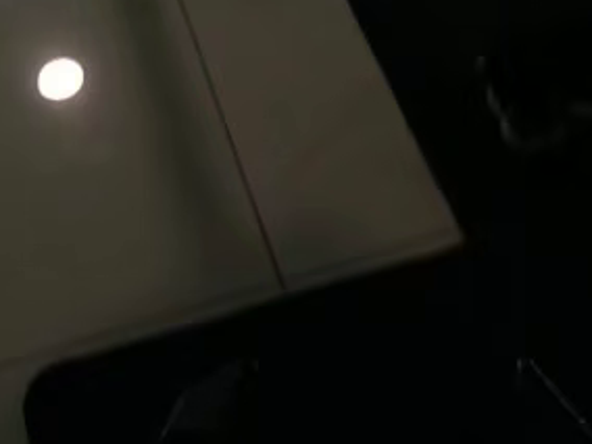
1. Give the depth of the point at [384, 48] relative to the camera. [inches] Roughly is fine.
39
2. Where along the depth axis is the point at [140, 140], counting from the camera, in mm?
970
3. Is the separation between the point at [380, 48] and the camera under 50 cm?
no
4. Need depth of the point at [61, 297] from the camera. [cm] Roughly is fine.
88
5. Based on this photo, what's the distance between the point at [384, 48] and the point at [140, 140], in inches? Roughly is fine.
12
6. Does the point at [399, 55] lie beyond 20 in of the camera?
yes
